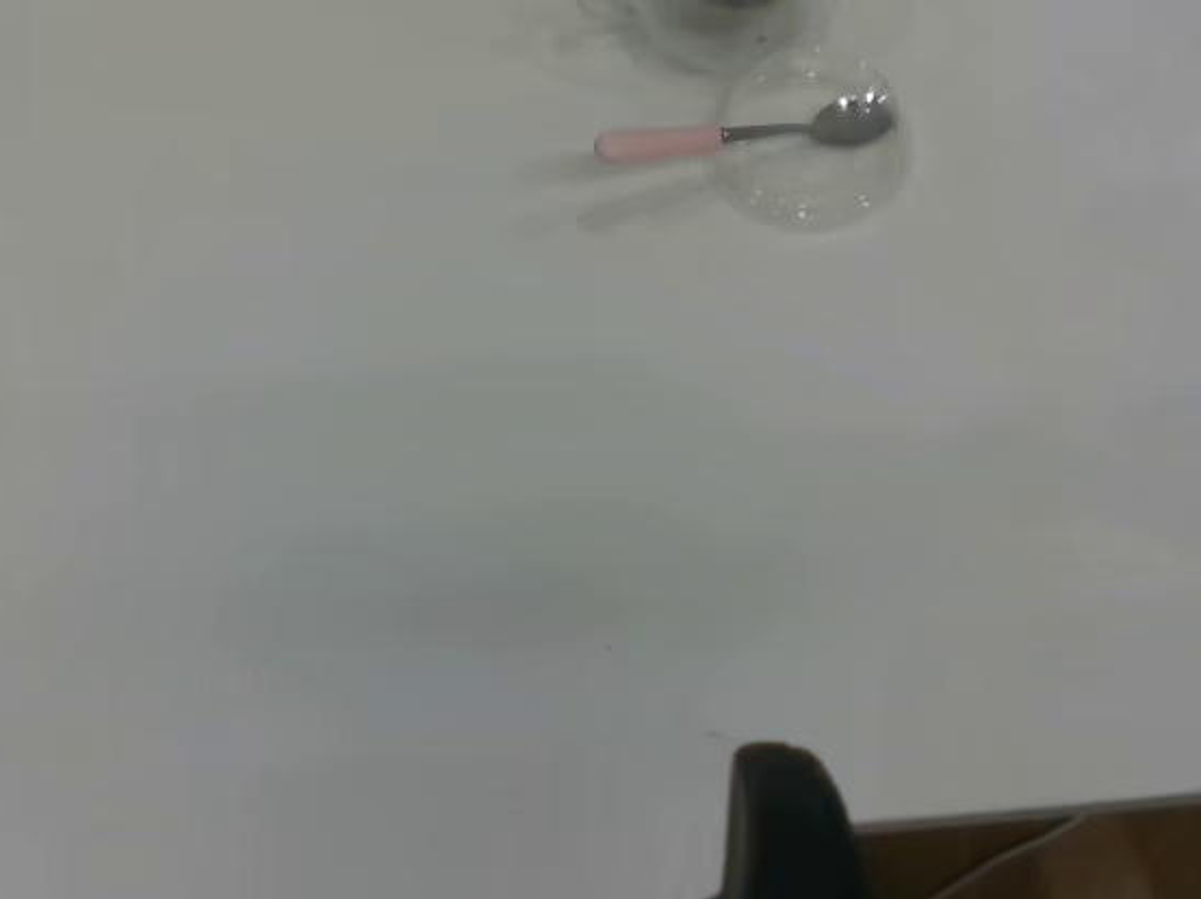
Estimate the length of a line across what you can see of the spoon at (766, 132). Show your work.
Actual span ≈ 12.9 cm
Opposite edges: (602, 158), (891, 114)
Span in the image = √((891 − 602)² + (158 − 114)²) = 292 px
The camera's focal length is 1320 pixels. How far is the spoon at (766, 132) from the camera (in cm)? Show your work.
Distance = focal length × actual span ÷ span in the image = 1320 × 12.9 ÷ 292 = 58.3 cm
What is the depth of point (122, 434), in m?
0.529
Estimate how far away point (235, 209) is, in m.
0.572
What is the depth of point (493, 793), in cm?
46.7
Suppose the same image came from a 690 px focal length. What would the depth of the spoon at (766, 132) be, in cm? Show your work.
Distance = focal length × actual span ÷ span in the image = 690 × 12.9 ÷ 292 = 30.5 cm
